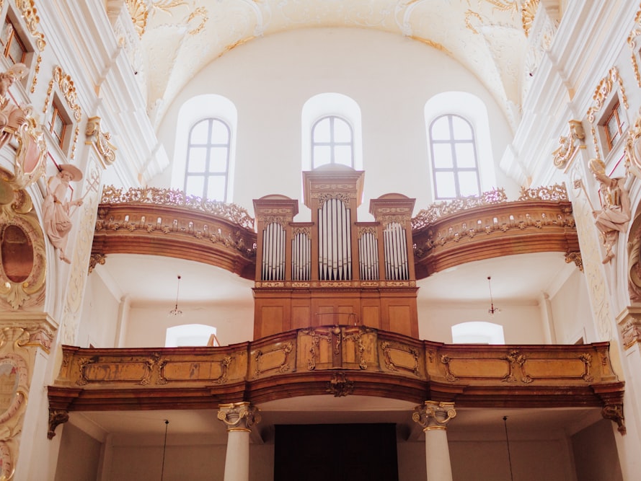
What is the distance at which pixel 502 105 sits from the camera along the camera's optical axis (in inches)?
706

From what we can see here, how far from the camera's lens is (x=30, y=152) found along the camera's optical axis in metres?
10.4

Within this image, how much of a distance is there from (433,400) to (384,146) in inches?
322

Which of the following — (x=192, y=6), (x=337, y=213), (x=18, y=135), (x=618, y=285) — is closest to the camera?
(x=18, y=135)

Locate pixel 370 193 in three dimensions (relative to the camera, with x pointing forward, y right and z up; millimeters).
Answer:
(16868, 1251, 1161)

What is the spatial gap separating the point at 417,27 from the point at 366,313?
31.1ft

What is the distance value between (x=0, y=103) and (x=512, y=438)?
37.6 feet

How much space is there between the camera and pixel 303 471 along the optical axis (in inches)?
513

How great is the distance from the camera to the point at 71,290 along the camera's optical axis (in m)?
12.1

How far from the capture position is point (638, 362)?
11.0 metres

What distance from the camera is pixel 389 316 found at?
12930 mm

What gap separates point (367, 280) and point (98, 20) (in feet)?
23.1

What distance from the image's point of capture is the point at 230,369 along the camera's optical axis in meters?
11.8

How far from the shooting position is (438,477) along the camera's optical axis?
10443 millimetres

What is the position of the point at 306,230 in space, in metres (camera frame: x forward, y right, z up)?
(13.76, -0.28, 0.20)

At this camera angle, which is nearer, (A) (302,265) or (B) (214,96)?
(A) (302,265)

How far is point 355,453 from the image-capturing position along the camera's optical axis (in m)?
13.1

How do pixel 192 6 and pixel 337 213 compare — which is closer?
pixel 337 213

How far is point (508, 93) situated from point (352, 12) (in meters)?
4.96

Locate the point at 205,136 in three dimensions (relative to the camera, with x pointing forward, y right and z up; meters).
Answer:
(18.64, -3.13, 2.84)

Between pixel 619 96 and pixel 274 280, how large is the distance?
701cm

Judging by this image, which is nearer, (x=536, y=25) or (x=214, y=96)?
(x=536, y=25)

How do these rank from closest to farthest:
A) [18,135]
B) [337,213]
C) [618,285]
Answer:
1. [18,135]
2. [618,285]
3. [337,213]
